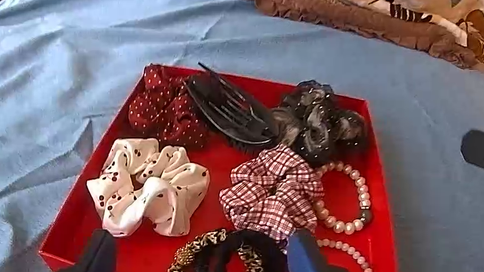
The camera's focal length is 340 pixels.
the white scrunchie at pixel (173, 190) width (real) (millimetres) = 90
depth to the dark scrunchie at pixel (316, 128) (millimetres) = 268
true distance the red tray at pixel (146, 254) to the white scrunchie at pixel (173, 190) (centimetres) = 5.1
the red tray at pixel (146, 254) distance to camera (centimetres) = 22.9
